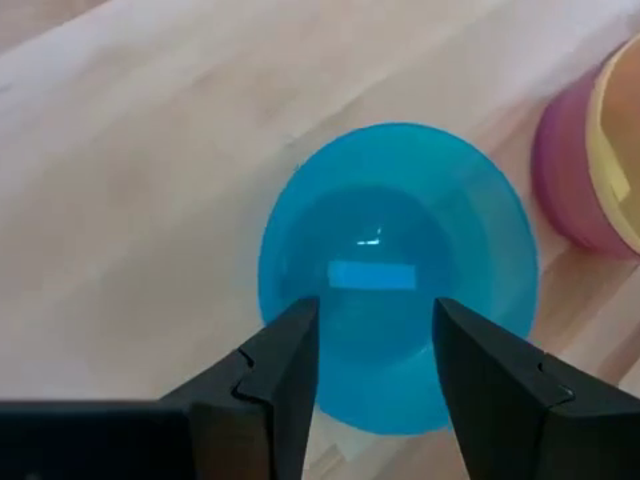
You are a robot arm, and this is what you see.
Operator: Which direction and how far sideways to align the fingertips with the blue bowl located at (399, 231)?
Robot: 17 millimetres right.
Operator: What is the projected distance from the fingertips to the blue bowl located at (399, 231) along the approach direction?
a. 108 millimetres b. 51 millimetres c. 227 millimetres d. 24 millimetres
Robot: a
